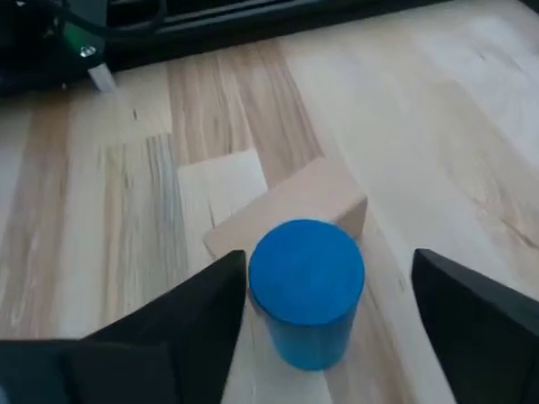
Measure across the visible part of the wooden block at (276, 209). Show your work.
Actual span ≈ 5.4 cm
Edge pixels: (225, 219), (362, 194)
Span in pixels = sqrt((362 - 225)^2 + (219 - 194)^2) = 139 px
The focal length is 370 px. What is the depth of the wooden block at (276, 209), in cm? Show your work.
Distance = focal length * actual span / span in pixels = 370 * 5.4 / 139 = 14.4 cm
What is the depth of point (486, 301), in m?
0.072
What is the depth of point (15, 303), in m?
0.158
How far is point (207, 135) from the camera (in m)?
0.214
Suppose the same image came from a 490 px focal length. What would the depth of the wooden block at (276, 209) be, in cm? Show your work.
Distance = focal length * actual span / span in pixels = 490 * 5.4 / 139 = 19.0 cm
